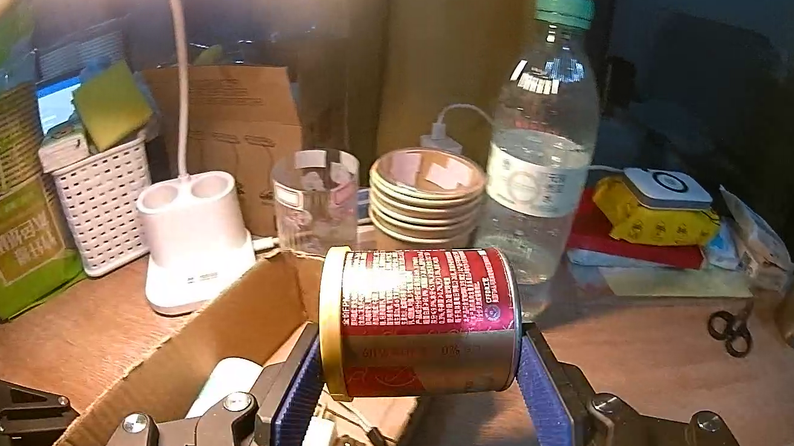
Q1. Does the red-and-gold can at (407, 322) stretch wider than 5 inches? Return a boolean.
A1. False

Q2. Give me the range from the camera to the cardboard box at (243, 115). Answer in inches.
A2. 10.5 inches.

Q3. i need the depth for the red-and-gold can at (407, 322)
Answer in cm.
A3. 10.4 centimetres.

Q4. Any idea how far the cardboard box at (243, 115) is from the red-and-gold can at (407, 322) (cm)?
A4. 24.7 centimetres.

